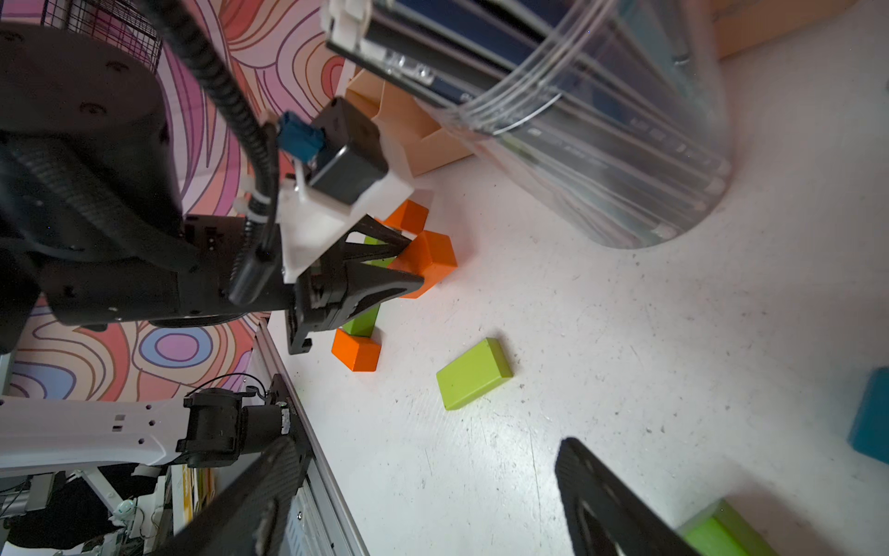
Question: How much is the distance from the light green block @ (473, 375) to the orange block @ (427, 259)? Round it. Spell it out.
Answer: nine centimetres

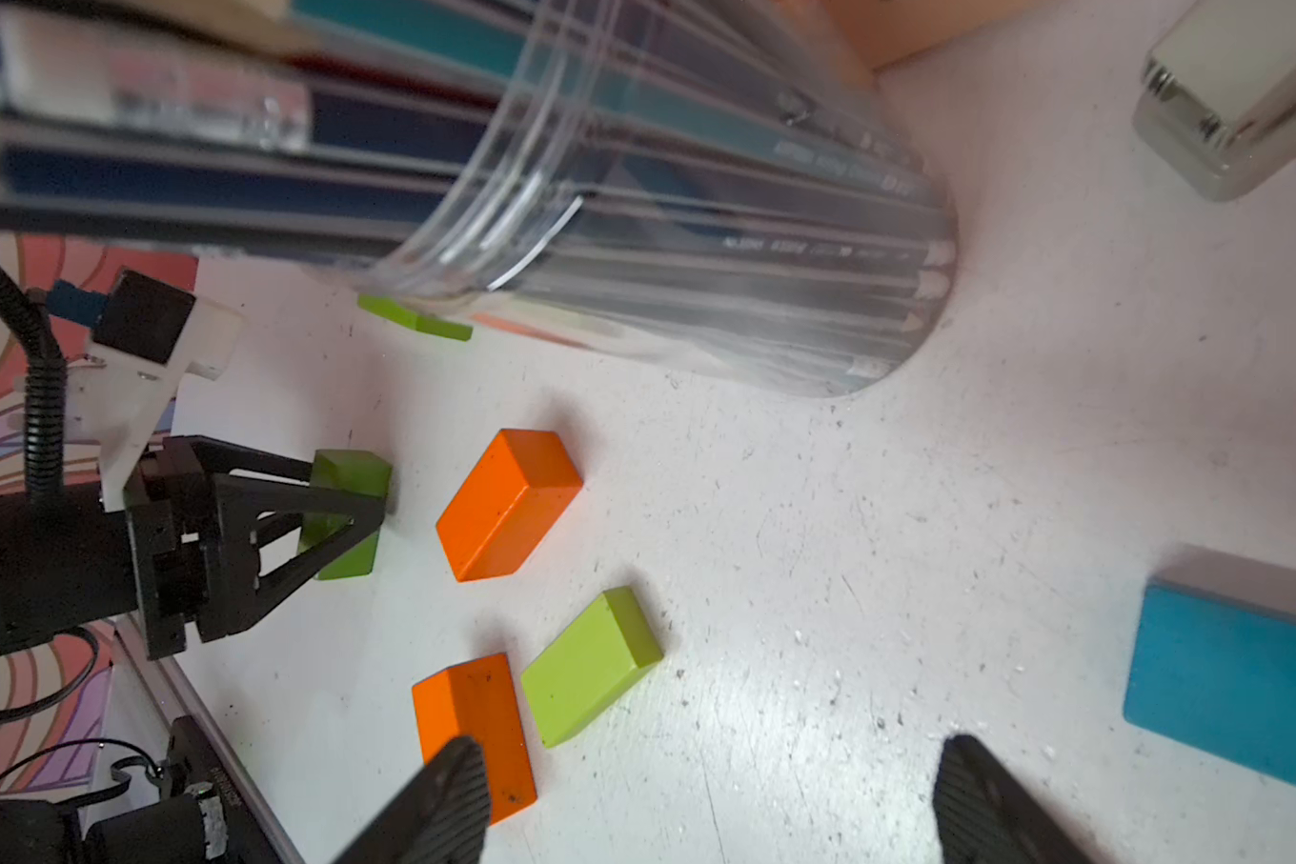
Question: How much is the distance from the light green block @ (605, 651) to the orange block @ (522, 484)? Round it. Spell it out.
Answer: seven centimetres

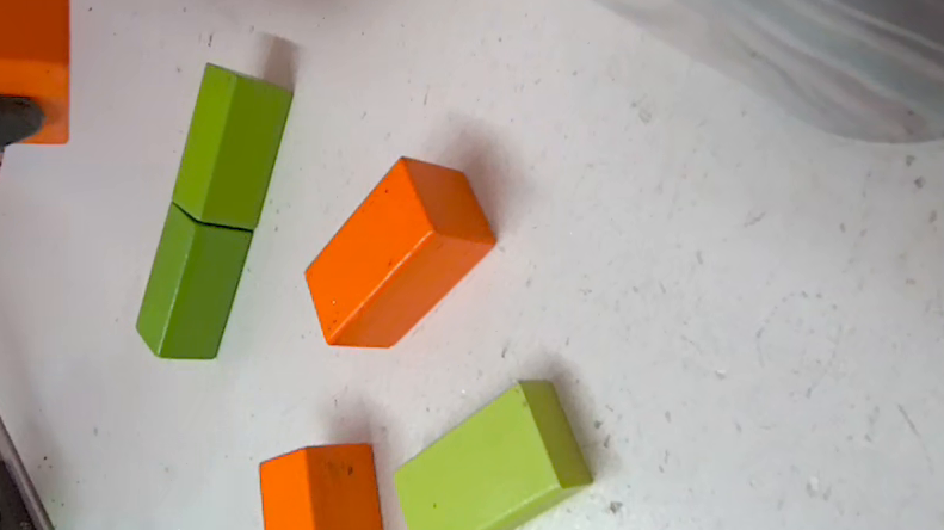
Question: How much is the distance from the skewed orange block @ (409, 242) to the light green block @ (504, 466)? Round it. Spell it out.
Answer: seven centimetres

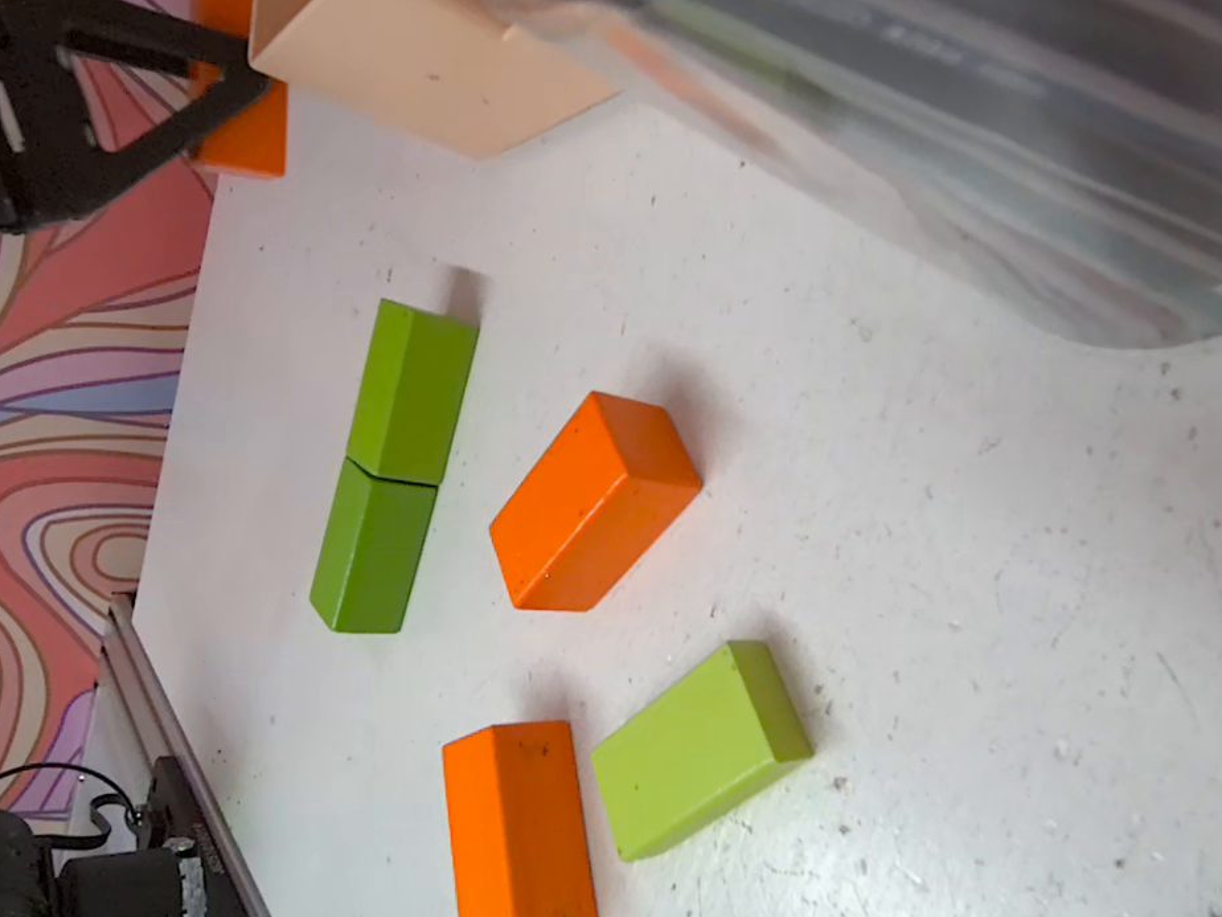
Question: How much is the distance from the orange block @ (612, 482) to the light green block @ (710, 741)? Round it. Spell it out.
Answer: seven centimetres

